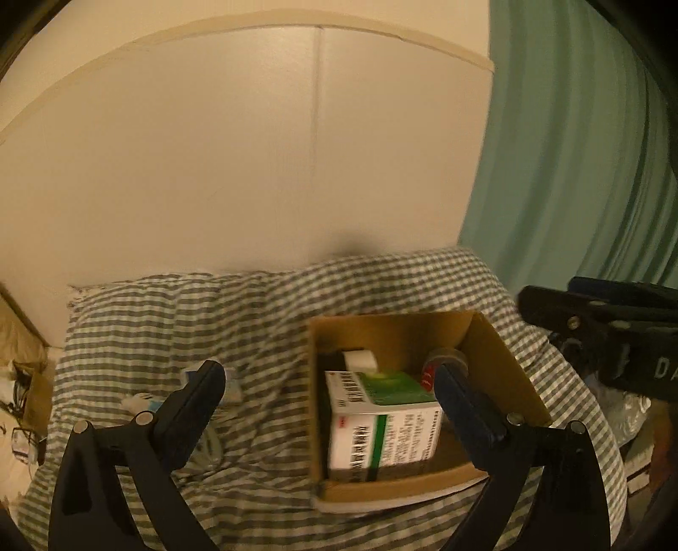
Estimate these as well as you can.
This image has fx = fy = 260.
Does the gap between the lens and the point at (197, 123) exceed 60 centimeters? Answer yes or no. No
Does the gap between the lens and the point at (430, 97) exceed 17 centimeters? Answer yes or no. Yes
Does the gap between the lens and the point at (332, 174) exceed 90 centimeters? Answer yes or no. No
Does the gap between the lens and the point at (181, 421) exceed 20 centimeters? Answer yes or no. No
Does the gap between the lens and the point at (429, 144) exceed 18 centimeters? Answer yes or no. Yes
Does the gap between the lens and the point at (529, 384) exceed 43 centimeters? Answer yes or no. No
